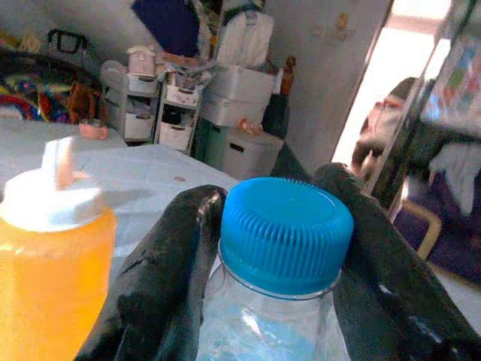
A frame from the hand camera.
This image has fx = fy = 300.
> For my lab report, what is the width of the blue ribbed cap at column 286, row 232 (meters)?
0.03
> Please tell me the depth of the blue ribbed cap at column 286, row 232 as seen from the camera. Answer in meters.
0.07
